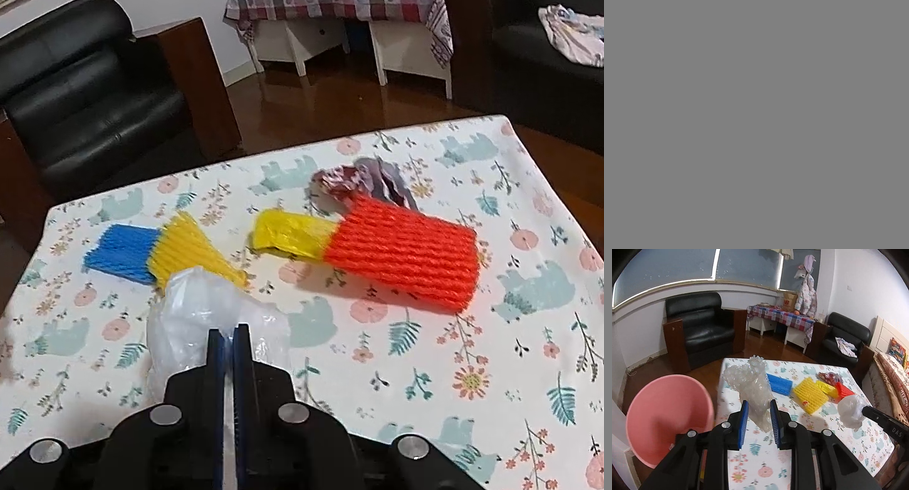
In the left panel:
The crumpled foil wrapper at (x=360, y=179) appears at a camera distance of 28.1 cm.
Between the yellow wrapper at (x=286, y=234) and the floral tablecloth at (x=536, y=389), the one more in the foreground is the floral tablecloth.
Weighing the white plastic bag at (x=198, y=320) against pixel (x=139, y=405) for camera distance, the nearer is the white plastic bag at (x=198, y=320).
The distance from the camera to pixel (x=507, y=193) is 28.5 cm.
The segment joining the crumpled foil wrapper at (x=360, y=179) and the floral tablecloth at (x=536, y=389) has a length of 18.7 cm.
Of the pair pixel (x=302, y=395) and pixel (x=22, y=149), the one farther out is pixel (x=22, y=149).
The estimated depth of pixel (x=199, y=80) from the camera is 121.1 cm.
